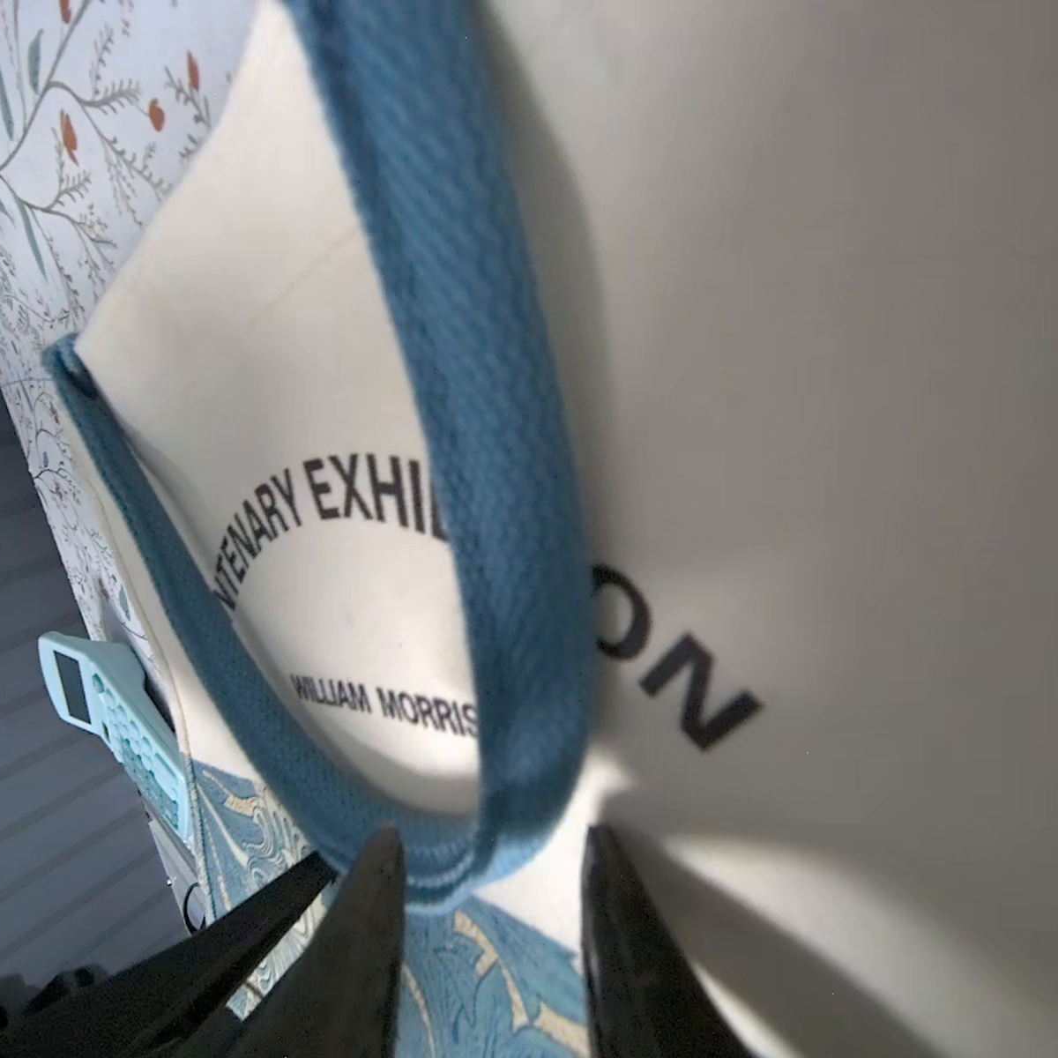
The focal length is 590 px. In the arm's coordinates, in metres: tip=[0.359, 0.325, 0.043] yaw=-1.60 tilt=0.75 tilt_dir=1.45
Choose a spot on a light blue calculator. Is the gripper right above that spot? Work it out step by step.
Light blue calculator: at (95, 677)
Spot straight below the gripper: (512, 845)
Gap right in the picture ≈ -0.378 m
Gap up in the picture ≈ -0.167 m, after correcting for the viewing angle (in raw pixels, the point is above the landing spot)
Picture right, in the arm's axes = (cos(yaw), sin(yaw)) = (cos(-1.60), sin(-1.60)) = (-0.029, -1.000)
Picture up, in the arm's axes = (-sin(yaw), cos(yaw)) = (1.000, -0.029)
Move = gap right · picture right + gap up · picture up = -0.378 · (-0.029, -1.000) + (-0.167) · (1.000, -0.029) = (-0.156, 0.383) m
Goal = tip + move = (0.359, 0.325) + (-0.156, 0.383) = (0.203, 0.708) m
Distance to move = √((-0.156)² + 0.383²) = 0.414 m
Lined up (within 0.02 m)? 0.414 ≥ 0.02, so no
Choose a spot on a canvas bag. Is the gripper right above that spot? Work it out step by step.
Canvas bag: at (919, 376)
Spot straight below the gripper: (512, 845)
Gap right in the picture ≈ 0.037 m
Gap up in the picture ≈ 0.074 m
Picture right, in the arm's axes = (cos(yaw), sin(yaw)) = (cos(-1.60), sin(-1.60)) = (-0.029, -1.000)
Picture up, in the arm's axes = (-sin(yaw), cos(yaw)) = (1.000, -0.029)
Move = gap right · picture right + gap up · picture up = 0.037 · (-0.029, -1.000) + 0.074 · (1.000, -0.029) = (0.073, -0.039) m
Goal = tip + move = (0.359, 0.325) + (0.073, -0.039) = (0.432, 0.286) m
Distance to move = √(0.073² + (-0.039)²) = 0.083 m
Lined up (within 0.02 m)? 0.083 ≥ 0.02, so no
